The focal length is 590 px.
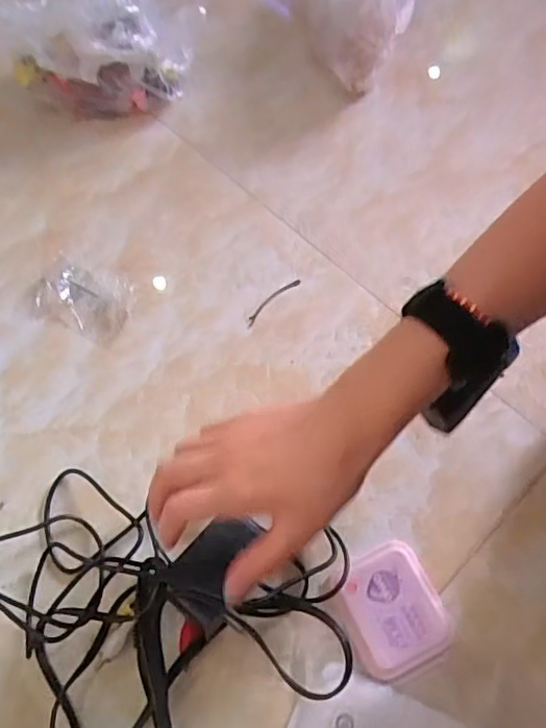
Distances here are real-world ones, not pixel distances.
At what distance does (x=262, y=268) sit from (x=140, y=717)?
340 mm

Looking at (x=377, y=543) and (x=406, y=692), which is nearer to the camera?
(x=406, y=692)

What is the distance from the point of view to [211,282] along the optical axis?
1.643ft

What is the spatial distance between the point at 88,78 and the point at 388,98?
0.971 ft

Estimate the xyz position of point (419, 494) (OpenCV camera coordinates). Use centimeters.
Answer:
(10.5, 9.4, 42.1)

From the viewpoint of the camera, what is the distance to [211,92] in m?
0.581

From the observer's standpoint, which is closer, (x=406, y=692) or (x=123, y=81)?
(x=406, y=692)

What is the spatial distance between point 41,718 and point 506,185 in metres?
0.567

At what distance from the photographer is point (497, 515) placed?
1.367 feet

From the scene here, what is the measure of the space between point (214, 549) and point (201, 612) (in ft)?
0.125

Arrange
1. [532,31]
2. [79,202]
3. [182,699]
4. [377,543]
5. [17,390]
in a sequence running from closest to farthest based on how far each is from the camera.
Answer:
1. [182,699]
2. [377,543]
3. [17,390]
4. [79,202]
5. [532,31]

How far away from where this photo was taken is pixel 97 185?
541 millimetres

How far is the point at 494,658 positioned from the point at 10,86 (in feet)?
2.081

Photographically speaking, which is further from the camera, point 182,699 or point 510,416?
point 510,416

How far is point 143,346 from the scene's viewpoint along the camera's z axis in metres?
0.475

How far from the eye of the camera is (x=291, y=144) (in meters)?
0.567

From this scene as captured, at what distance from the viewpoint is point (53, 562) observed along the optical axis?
1.324 ft

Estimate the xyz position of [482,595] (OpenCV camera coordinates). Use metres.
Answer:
(0.141, 0.155, 0.394)

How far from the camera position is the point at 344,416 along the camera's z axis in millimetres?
301

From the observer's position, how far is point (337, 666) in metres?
0.373

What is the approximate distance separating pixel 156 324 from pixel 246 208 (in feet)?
0.449

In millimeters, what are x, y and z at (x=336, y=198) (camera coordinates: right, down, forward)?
(56, -147, 523)

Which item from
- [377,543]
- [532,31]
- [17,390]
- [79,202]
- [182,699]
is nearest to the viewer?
[182,699]
